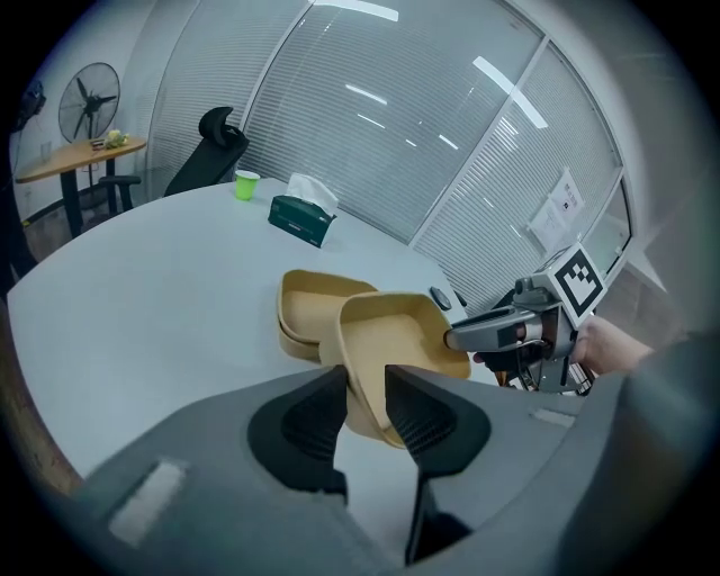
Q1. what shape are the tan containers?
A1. rectangular with rounded corners

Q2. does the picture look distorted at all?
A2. yeah, it has a strong fisheye look with curved lines and dark corners.

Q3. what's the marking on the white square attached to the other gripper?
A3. it has a blocky black and white pattern, like a printed fiducial marker.

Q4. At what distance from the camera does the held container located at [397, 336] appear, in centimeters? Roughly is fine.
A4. 17

